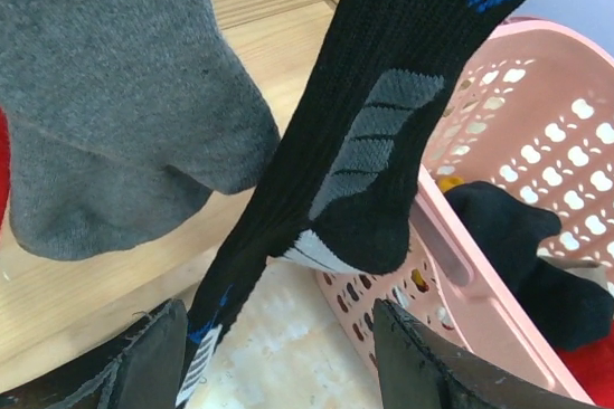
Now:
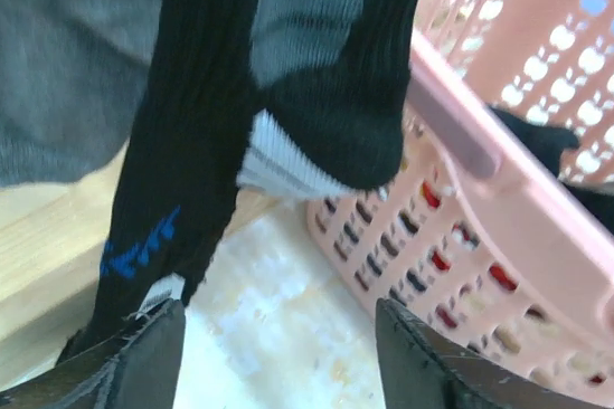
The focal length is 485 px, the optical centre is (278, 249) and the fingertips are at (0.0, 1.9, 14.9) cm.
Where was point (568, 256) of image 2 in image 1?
[518, 359]
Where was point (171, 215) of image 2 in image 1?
[228, 288]
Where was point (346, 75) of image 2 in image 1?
[370, 199]
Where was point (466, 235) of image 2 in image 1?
[445, 322]
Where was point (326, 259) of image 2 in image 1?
[329, 307]
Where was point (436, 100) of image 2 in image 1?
[431, 222]
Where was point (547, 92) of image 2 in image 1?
[539, 175]
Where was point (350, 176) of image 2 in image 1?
[368, 267]
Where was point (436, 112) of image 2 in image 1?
[429, 230]
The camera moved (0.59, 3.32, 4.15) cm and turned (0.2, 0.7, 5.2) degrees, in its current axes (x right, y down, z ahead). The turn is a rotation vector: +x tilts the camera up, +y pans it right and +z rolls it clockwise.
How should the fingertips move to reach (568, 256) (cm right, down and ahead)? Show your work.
In image 1: (518, 359)
Lens distortion: small
With the camera's turn undone = (518, 359) rotated by (-0.2, -0.7, -5.2) degrees = (520, 338)
Shift in y = 338 - 256 = 82 px
Pixels from centre = 338 - 249 = 89 px
Depth = (focal length * move down - pixels from centre * move ahead) / shift = (485 * 3.32 - 89 * 4.15) / 82 = (1610.2 - 369.35) / 82 = 1240.85 / 82 = 15.1 cm
Right of the camera = (x - centre x) * depth / focal length = (568 - 278) * 15.1 / 485 = 9.0 cm
Down from the camera = (y - centre y) * depth / focal length = (256 - 249) * 15.1 / 485 = 0.2 cm
Offset = (right, down, depth) - fingertips = (9.0, 0.2, 15.1) - (0.0, 1.9, 14.9) = (9.0, -1.7, 0.2) cm
Between the fingers? no
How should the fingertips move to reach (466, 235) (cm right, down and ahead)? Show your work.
In image 1: (445, 322)
Lens distortion: small
With the camera's turn undone = (445, 322) rotated by (-0.2, -0.7, -5.2) degrees = (444, 308)
Shift in y = 308 - 235 = 73 px
Pixels from centre = 308 - 249 = 59 px
Depth = (focal length * move down - pixels from centre * move ahead) / shift = (485 * 3.32 - 59 * 4.15) / 73 = (1610.2 - 244.85) / 73 = 1365.35 / 73 = 18.7 cm
Right of the camera = (x - centre x) * depth / focal length = (466 - 278) * 18.7 / 485 = 7.2 cm
Down from the camera = (y - centre y) * depth / focal length = (235 - 249) * 18.7 / 485 = -0.5 cm
Offset = (right, down, depth) - fingertips = (7.2, -0.5, 18.7) - (0.0, 1.9, 14.9) = (7.2, -2.4, 3.8) cm
Between the fingers? no
